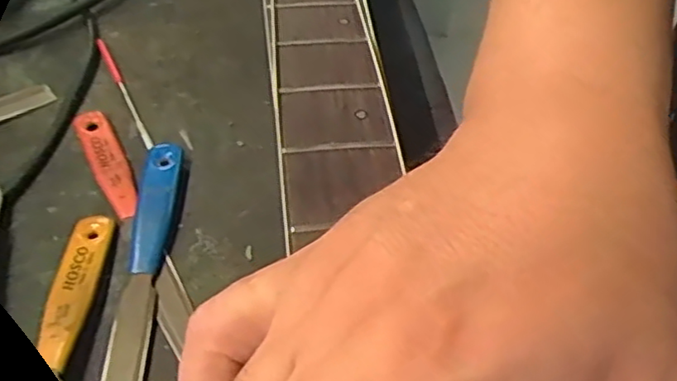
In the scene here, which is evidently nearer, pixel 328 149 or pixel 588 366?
pixel 588 366

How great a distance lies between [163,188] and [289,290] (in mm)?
158

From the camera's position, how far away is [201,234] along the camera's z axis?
0.31 m

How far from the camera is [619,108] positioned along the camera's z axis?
17.1 cm

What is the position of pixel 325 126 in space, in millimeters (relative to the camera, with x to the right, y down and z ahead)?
(-5, -26, 259)

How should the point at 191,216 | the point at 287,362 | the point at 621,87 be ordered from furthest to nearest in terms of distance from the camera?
1. the point at 191,216
2. the point at 621,87
3. the point at 287,362

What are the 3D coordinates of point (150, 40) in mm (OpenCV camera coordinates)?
(-124, -98, 416)

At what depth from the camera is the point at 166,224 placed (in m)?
0.30

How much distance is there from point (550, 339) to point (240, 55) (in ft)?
1.08

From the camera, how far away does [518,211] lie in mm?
152

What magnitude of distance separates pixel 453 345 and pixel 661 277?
0.179ft

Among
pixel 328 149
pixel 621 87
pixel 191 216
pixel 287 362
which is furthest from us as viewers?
pixel 191 216

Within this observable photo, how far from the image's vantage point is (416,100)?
41.6cm

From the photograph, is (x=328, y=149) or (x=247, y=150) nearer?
(x=328, y=149)

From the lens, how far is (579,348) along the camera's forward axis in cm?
13.4

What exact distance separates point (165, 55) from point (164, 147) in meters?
0.10

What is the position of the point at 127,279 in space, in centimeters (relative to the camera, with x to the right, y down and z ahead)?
(-9.5, 4.0, 28.4)

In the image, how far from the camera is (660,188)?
162 millimetres

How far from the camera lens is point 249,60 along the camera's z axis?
41.6 centimetres

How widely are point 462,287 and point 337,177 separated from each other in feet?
0.35

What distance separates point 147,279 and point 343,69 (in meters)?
0.13

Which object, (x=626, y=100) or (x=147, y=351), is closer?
(x=626, y=100)

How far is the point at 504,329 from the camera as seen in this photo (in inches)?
5.23
